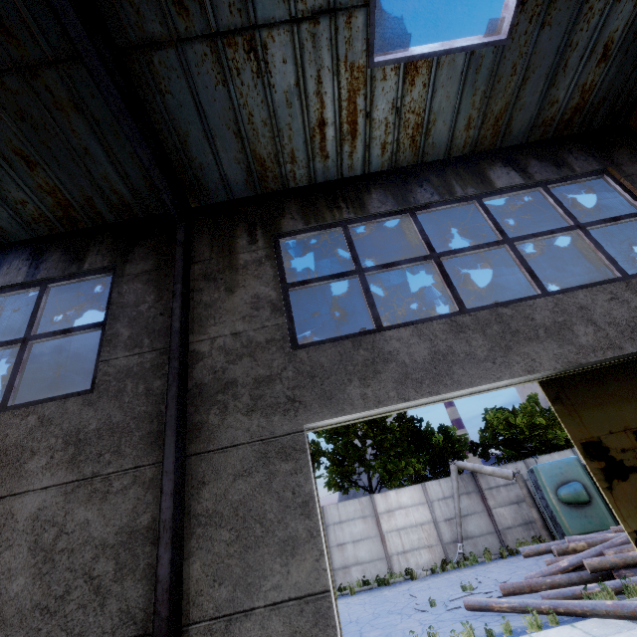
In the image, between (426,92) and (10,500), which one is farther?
(426,92)

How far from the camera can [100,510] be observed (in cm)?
314

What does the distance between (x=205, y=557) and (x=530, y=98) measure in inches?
297

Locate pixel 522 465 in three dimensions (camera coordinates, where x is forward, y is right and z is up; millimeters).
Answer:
(17656, 11283, -8138)

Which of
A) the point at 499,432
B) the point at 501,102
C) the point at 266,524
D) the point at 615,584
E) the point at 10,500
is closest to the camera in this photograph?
the point at 266,524

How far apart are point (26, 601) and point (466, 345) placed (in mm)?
4921

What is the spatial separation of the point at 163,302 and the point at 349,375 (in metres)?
2.78

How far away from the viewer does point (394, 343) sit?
383cm

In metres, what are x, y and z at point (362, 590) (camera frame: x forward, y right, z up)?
(14.86, 2.07, -12.70)

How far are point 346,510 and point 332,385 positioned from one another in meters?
17.0

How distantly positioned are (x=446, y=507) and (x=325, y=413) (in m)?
17.7

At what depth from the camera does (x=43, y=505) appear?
3.20m

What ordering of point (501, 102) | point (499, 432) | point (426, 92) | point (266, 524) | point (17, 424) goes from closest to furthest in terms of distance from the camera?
point (266, 524) → point (17, 424) → point (426, 92) → point (501, 102) → point (499, 432)

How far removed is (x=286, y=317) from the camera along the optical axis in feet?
13.9

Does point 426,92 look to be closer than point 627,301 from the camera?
No

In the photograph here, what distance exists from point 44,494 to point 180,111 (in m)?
4.86

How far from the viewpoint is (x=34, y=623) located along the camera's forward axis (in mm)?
2725

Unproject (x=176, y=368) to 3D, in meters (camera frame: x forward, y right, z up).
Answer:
(3.61, -1.61, -0.57)

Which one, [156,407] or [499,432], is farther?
[499,432]

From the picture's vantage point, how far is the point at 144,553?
9.59 feet

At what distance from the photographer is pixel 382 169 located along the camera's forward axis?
5.59 meters

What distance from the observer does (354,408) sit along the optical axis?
347 centimetres

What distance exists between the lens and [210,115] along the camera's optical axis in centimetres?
449
